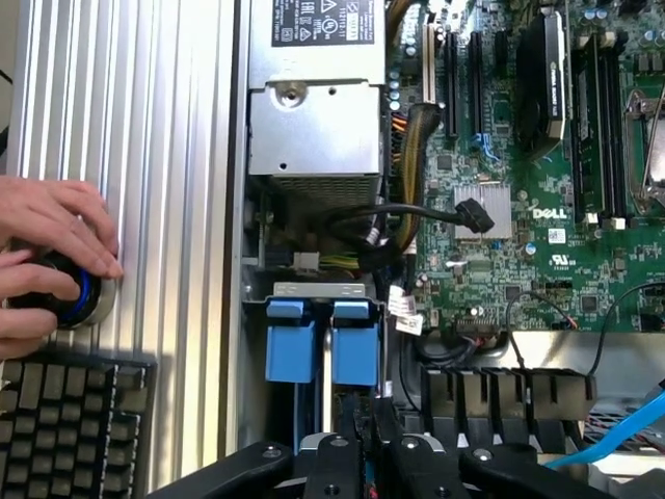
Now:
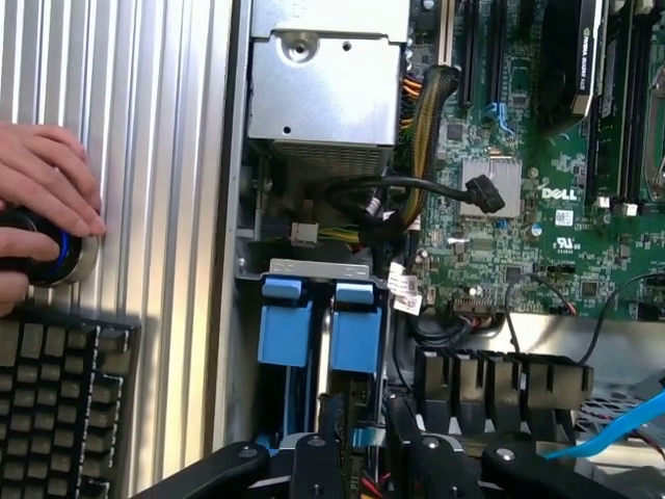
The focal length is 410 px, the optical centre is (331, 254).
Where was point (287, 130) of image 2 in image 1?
[283, 166]
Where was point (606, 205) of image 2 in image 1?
[594, 220]
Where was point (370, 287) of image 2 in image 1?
[365, 303]
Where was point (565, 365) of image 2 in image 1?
[568, 376]
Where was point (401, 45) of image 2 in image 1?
[380, 86]
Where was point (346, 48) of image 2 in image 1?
[332, 92]
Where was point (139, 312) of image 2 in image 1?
[155, 350]
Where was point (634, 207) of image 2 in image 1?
[622, 221]
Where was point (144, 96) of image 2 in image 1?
[157, 148]
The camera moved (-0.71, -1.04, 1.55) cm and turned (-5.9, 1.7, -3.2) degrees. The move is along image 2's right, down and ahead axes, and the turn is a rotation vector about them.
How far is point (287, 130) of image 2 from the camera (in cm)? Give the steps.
In image 1: (283, 166)
Lens distortion: small
Without the rotation = (283, 166) rotated by (5.9, -1.7, 3.2) degrees = (275, 117)
Shift in y = 117 - 130 = -13 px
Pixels from centre = 117 - 254 = -137 px
Depth = (focal length · move down - pixels from centre · move ahead) / shift = (410 · (-1.04) - (-137) · 1.55) / (-13) = (-426.4 - (-212.35)) / (-13) = -214.05 / (-13) = 16.5 cm
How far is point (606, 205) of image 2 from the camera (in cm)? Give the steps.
In image 1: (594, 220)
Lens distortion: small
Without the rotation = (594, 220) rotated by (5.9, -1.7, 3.2) degrees = (583, 192)
Shift in x = 583 - 606 = -23 px
Pixels from centre = 583 - 331 = 252 px
Depth = (focal length · move right - pixels from centre · move ahead) / shift = (410 · (-0.71) - 252 · 1.55) / (-23) = (-291.1 - 390.6) / (-23) = -681.7 / (-23) = 29.6 cm
